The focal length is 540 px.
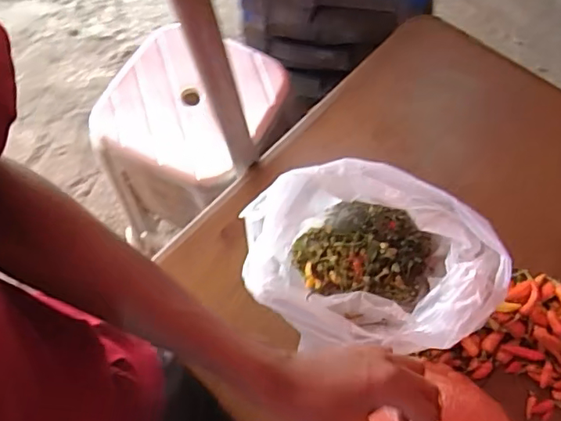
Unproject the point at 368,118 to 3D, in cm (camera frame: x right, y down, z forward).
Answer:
(12.4, -13.0, 76.3)

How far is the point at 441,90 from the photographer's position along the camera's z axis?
74.4 cm

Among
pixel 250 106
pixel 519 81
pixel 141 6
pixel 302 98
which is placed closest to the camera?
pixel 519 81

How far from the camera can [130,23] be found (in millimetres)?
1845

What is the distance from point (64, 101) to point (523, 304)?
1.573 m

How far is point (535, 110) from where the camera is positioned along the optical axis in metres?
0.719

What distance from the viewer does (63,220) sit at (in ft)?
1.146

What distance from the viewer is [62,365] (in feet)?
1.139

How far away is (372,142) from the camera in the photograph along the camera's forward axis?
0.746 meters

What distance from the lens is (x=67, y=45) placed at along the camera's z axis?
1816mm

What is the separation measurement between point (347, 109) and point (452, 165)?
0.561 ft

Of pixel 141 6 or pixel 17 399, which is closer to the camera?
pixel 17 399

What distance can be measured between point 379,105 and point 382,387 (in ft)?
1.592

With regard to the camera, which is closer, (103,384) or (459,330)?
(103,384)

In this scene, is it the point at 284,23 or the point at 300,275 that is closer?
the point at 300,275

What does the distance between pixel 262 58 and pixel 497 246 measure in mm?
559

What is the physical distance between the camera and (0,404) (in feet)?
0.924

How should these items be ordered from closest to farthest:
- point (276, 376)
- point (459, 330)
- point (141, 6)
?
point (276, 376)
point (459, 330)
point (141, 6)

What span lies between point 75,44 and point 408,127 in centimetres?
143.9

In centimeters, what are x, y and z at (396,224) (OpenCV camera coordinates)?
(14.0, 1.7, 65.2)

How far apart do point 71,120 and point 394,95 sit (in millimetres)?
1288

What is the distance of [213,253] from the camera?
2.248 feet

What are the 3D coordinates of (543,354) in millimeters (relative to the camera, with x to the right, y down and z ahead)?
(287, 157, 583)
